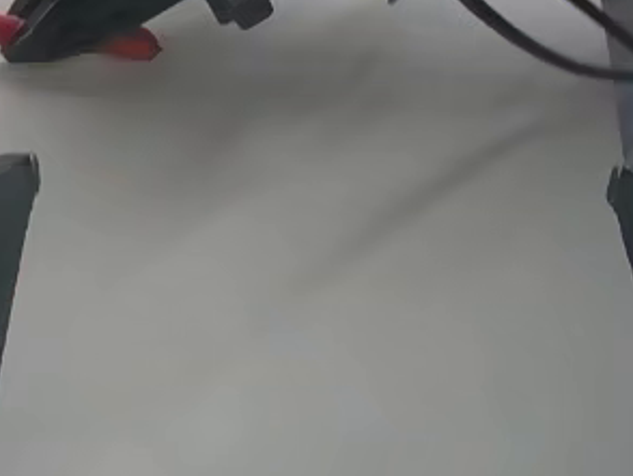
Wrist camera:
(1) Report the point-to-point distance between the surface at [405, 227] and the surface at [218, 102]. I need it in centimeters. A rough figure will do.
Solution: ~8 centimeters
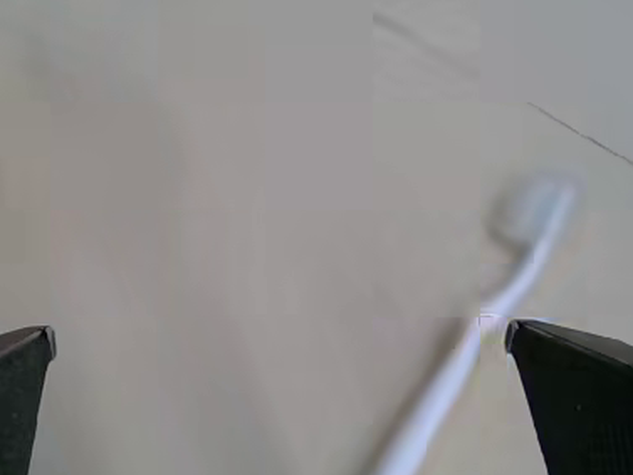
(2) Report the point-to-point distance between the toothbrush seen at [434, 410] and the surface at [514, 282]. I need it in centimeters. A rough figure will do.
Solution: ~6 centimeters
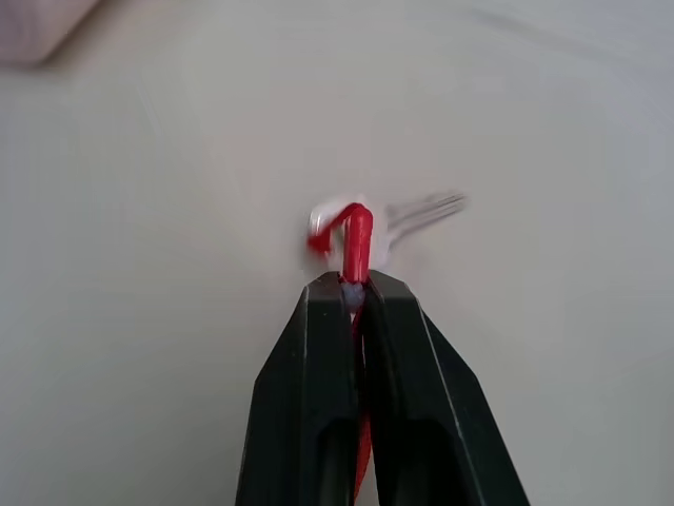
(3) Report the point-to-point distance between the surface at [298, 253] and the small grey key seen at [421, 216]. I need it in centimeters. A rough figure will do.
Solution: ~4 centimeters
